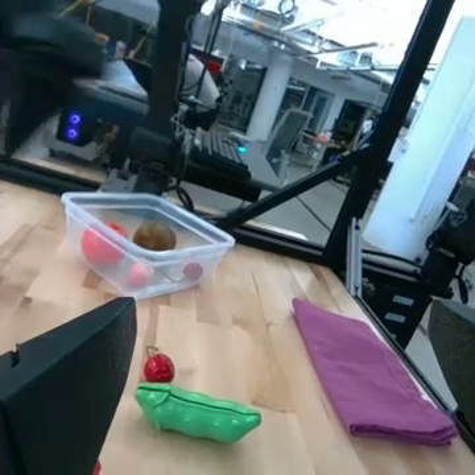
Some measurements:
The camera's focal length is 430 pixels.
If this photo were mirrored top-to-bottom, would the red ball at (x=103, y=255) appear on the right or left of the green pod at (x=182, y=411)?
left
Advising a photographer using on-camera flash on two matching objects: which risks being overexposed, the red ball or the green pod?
the green pod
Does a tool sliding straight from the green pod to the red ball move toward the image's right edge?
no
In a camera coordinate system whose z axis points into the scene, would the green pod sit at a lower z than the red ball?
yes
